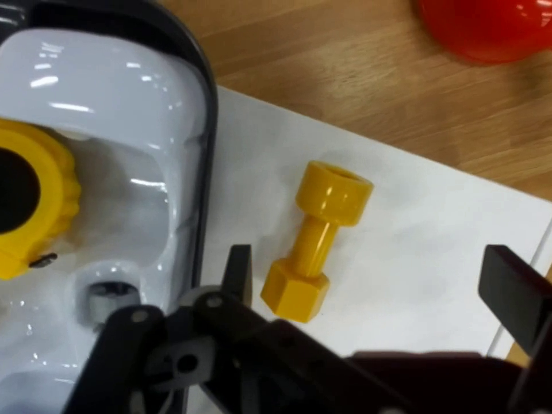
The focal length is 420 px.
the box at [421, 235]/the case at [88, 80] closer to camera - The case
the point at [312, 297] depth (from camera) - 18.2 centimetres
more distant: the point at [70, 239] or the point at [402, 338] - The point at [402, 338]
the point at [102, 112] camera depth - 13.4 centimetres
the point at [164, 230] depth value - 16.0 centimetres
camera-to-point at [167, 149] distance - 13.8 centimetres
distance camera to the point at [112, 146] - 17.0 centimetres
